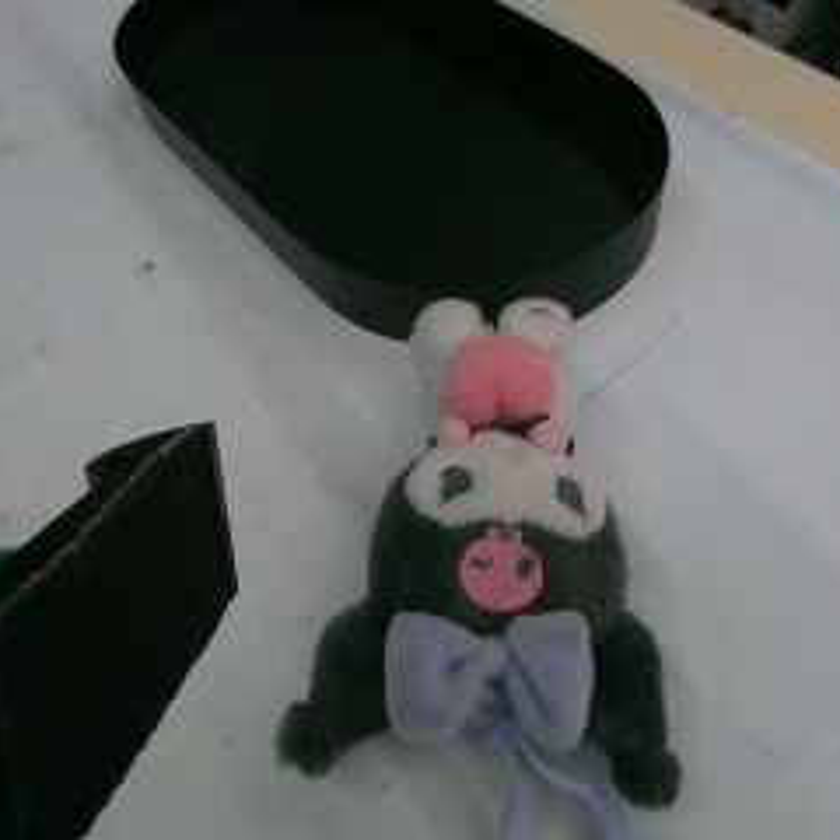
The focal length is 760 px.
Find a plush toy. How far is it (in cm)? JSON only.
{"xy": [495, 642], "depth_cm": 16.8}
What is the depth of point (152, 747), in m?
0.20
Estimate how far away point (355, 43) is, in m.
0.39
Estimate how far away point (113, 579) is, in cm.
6.9
